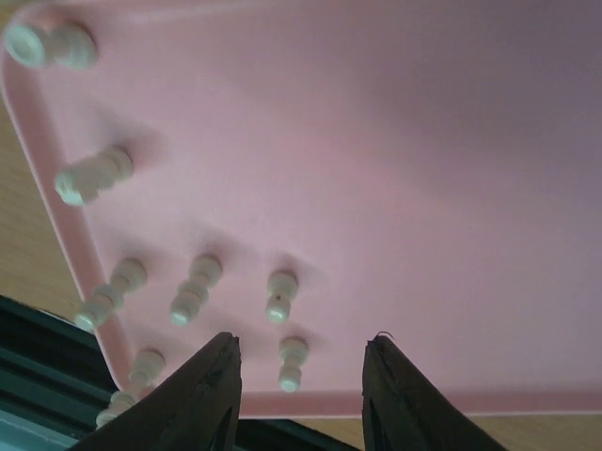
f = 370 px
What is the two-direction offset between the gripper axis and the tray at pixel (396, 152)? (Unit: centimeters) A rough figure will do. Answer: Right: 4cm, up: 3cm
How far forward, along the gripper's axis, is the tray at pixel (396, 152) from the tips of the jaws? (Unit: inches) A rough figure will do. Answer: 3in
